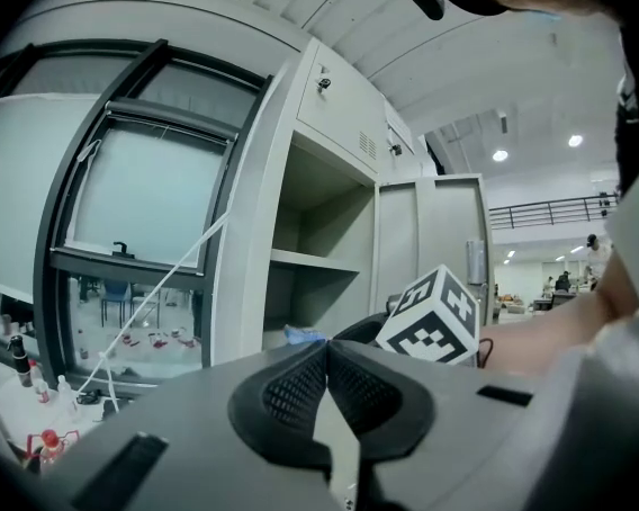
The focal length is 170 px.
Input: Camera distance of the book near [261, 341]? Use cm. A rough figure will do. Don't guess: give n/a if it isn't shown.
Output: n/a
Input: distance camera the surface at [421, 296]
Use cm. A rough figure will do.
Output: 14
